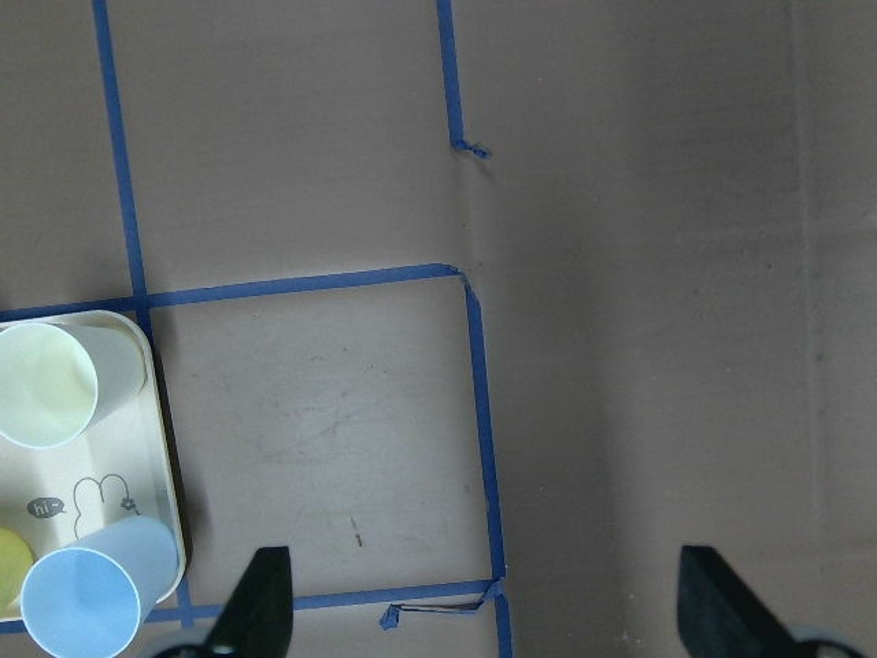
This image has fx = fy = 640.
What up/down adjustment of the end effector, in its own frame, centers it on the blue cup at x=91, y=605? down: 16.8 centimetres
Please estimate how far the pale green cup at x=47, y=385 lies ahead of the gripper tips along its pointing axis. 30.5 centimetres
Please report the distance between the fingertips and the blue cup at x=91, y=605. 41.2 centimetres
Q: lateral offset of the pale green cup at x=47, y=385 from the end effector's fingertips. left: 30.6 centimetres
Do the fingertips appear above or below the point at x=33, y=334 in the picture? below
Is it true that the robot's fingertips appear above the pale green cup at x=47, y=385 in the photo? no
